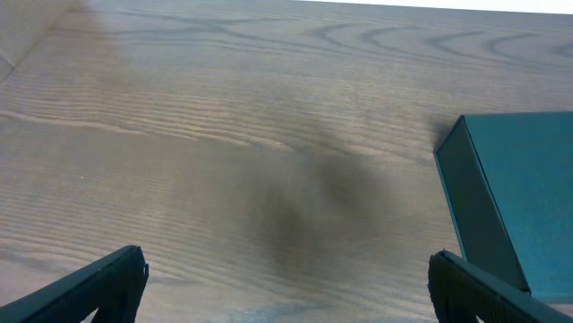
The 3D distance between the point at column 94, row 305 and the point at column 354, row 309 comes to 278 millimetres.
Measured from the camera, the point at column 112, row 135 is 421 millimetres away.
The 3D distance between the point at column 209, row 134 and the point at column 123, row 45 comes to 278 millimetres.
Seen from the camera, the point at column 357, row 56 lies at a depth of 481 millimetres.
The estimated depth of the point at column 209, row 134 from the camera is 415 millimetres.
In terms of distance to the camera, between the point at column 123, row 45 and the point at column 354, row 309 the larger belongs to the point at column 123, row 45.
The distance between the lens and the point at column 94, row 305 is 72 millimetres.
